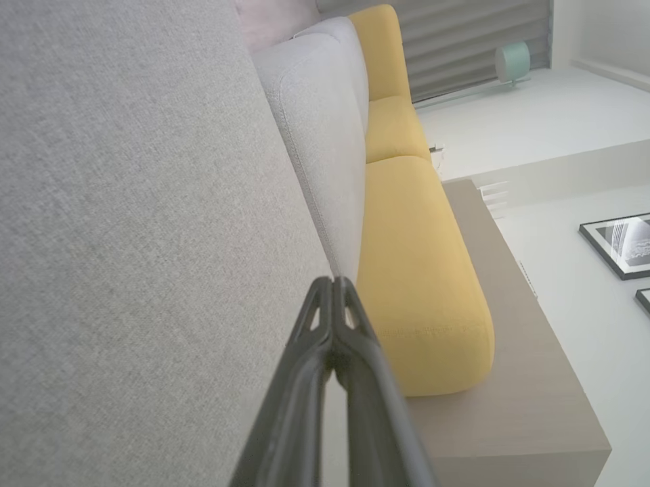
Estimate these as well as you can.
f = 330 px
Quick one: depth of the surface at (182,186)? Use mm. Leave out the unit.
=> 212
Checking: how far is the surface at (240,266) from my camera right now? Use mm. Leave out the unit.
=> 257
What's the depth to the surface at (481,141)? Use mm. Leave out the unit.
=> 2298
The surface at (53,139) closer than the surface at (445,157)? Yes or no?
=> Yes
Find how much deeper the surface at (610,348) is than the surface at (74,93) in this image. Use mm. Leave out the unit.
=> 1004
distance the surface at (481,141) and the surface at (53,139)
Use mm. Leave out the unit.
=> 2559
